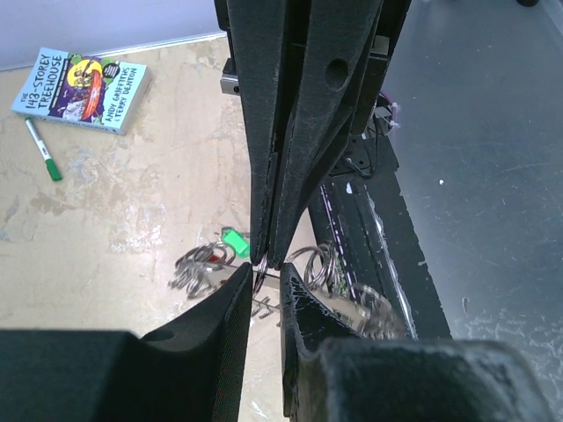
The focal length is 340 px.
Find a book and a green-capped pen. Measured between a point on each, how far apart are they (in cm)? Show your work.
Book: at (86, 91), depth: about 57.7 cm
Green-capped pen: at (51, 167), depth: about 53.6 cm
Gap across the image: about 13.8 cm
Depth gap = 57.7 - 53.6 = 4.1 cm
Distance = sqrt(gap across the image^2 + depth gap^2) = sqrt(13.8^2 + 4.1^2) = 14.4 cm
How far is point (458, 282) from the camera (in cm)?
46.5
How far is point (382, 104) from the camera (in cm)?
56.7
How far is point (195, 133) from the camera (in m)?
0.567
